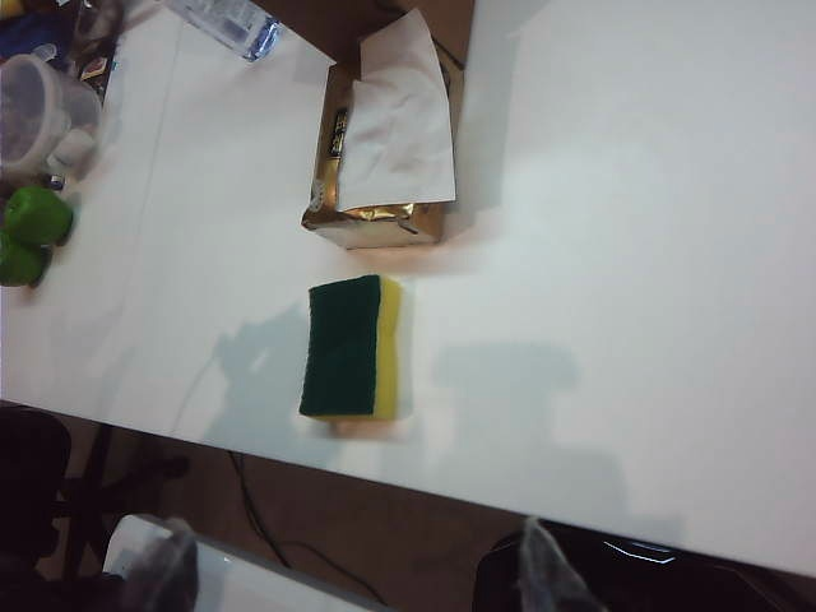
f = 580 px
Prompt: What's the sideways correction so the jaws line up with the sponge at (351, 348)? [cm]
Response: The left/right gap between the gripper fingers and the sponge at (351, 348) measures 4.4 cm left.

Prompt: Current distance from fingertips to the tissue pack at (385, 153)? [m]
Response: The tissue pack at (385, 153) sits 0.336 m from the gripper's fingertips.

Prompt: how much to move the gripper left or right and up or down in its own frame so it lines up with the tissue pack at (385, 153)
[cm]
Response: Aligning the claw with the tissue pack at (385, 153) in the gripper frame takes 1.9 cm left and 3.9 cm down.

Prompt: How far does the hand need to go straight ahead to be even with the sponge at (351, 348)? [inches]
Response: The sponge at (351, 348) lies ahead of the gripper tips, along the gripper axis, by 11.0 in.

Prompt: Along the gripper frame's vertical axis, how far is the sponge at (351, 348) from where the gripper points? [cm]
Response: The up/down offset of the sponge at (351, 348) from the tool axis, in the gripper's frame, is 16.6 cm down.

